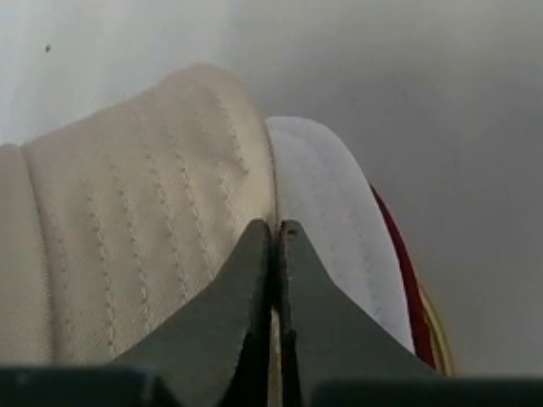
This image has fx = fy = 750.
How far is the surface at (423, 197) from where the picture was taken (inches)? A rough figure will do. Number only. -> 11
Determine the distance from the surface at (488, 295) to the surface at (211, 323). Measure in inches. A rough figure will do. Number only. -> 8
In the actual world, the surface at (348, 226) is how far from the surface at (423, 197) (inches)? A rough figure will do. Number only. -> 5
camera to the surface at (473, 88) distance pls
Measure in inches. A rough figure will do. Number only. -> 11
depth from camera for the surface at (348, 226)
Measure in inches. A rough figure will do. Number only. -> 7
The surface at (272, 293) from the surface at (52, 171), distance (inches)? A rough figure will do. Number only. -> 3
